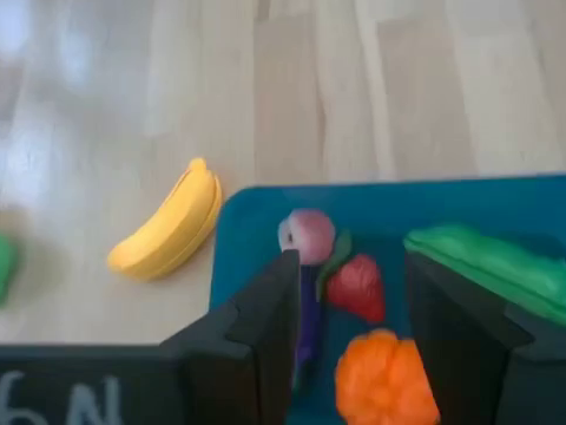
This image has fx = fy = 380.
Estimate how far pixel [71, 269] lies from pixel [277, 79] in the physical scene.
Just about 0.211 m.
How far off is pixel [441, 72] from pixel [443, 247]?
Best guess: 0.124 m.
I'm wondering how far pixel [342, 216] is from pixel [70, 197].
0.234 m
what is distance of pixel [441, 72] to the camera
Roughly 0.242 m.
